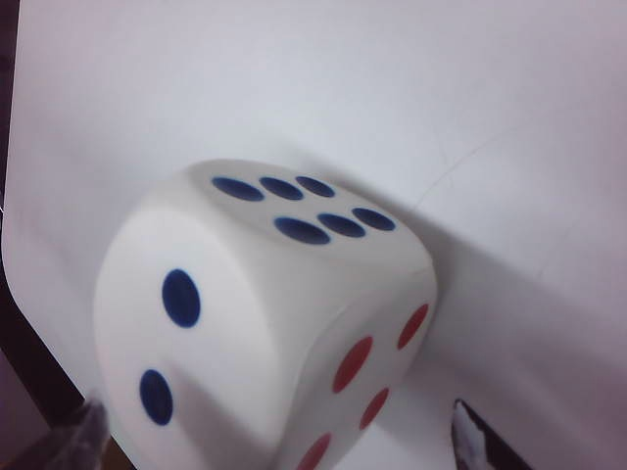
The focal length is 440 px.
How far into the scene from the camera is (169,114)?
9.30 inches

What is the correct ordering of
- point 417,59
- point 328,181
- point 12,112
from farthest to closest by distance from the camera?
1. point 12,112
2. point 328,181
3. point 417,59

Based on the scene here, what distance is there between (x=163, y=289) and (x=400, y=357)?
0.077 m

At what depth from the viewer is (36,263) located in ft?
1.165

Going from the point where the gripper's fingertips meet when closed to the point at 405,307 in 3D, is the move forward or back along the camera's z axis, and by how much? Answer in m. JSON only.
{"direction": "forward", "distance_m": 0.027}

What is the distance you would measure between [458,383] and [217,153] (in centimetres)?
14.8

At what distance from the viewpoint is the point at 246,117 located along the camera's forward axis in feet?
0.672

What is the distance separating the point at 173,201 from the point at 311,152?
0.265 feet

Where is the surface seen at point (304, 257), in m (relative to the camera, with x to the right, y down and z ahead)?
(-0.004, 0.006, 0.105)

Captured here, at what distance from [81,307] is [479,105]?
295 millimetres

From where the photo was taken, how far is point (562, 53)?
12.9 cm

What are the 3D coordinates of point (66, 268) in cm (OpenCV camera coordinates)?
(-18.4, 2.6, 32.5)

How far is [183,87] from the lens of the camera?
0.747ft

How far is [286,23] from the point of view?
186mm

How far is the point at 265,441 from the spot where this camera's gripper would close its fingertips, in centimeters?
1.2

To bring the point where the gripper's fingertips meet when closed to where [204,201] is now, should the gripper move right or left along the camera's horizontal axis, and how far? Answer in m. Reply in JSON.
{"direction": "left", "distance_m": 0.020}

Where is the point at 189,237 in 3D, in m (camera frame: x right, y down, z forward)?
(-0.032, 0.001, 0.111)

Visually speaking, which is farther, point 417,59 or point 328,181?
point 328,181

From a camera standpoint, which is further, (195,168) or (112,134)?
(112,134)

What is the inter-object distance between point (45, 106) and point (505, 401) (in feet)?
1.116

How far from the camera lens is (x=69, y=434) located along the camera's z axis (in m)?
0.081

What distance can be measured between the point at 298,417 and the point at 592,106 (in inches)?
4.55

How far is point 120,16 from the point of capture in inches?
9.99

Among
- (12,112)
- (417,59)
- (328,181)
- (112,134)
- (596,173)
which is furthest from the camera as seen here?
(12,112)

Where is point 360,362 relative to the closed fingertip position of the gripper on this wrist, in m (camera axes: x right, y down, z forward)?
(0.019, -0.004, 0.019)

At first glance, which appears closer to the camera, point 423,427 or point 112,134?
point 423,427

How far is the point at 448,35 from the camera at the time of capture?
14.8 cm
